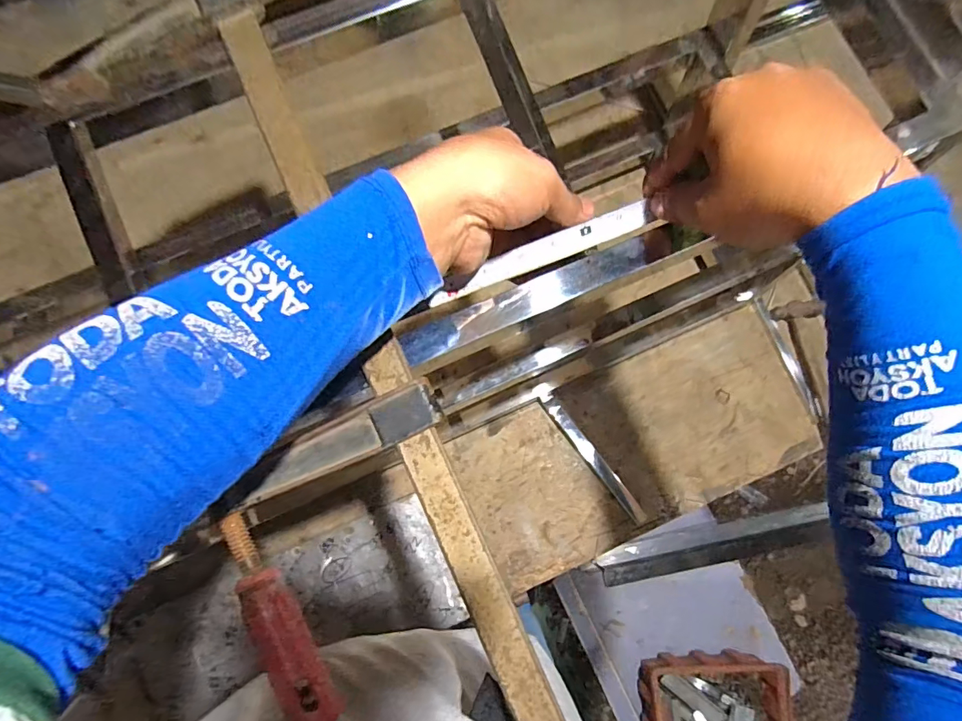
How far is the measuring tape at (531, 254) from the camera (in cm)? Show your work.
Edge pixels: (429, 300), (654, 219)
True size ~ 17.2 cm
Apparent size = sqrt((654 - 429)**2 + (300 - 219)**2) = 239 px
Focal length ~ 470 px
Depth = focal length * true size / apparent size = 470 * 17.2 / 239 = 33.8 cm
